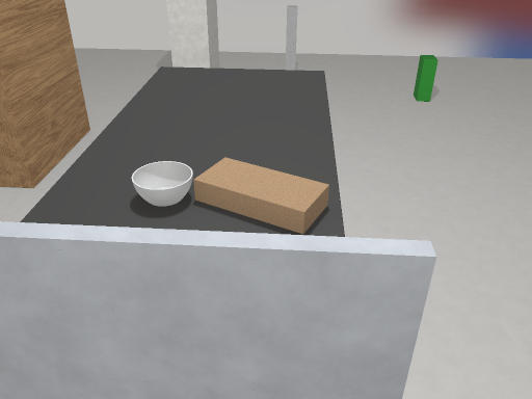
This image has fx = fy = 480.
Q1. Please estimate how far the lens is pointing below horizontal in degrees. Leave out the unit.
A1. 31

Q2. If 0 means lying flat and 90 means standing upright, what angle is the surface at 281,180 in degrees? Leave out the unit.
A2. 0

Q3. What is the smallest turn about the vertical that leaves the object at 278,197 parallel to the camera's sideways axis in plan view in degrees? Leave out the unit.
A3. 29

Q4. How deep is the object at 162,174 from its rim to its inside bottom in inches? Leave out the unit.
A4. 2

